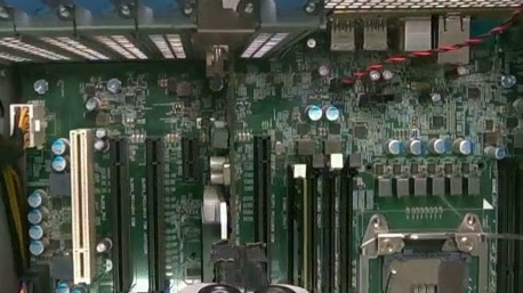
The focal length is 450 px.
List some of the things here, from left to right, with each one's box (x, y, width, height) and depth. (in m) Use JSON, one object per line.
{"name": "blue capacitor", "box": [27, 189, 21, 20], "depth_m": 0.253}
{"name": "blue capacitor", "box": [29, 225, 16, 16], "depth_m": 0.253}
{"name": "blue capacitor", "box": [30, 241, 15, 16], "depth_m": 0.254}
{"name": "blue capacitor", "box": [51, 138, 19, 18], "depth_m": 0.253}
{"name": "blue capacitor", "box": [51, 155, 16, 17], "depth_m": 0.253}
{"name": "beige expansion slot", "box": [70, 129, 26, 155], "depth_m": 0.246}
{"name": "black memory slot", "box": [110, 138, 24, 155], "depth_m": 0.254}
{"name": "black memory slot", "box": [145, 138, 22, 154], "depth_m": 0.260}
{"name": "black memory slot", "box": [254, 137, 19, 126], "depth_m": 0.259}
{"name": "blue capacitor", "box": [324, 106, 16, 16], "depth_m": 0.254}

